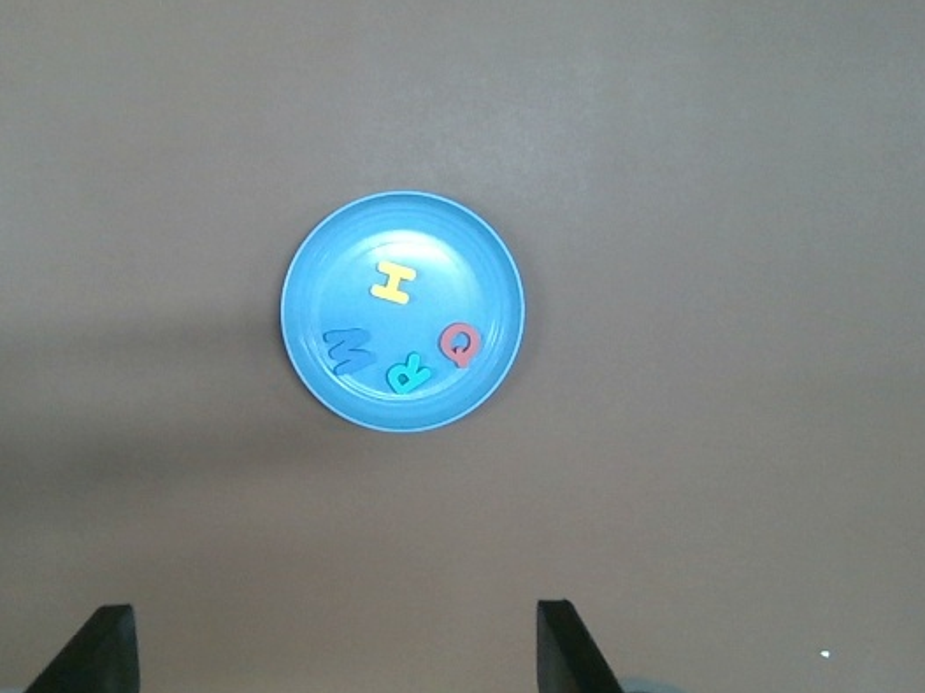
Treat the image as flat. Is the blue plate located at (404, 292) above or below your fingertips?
Above.
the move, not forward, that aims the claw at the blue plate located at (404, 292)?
3.3cm to the right, then 7.2cm up.
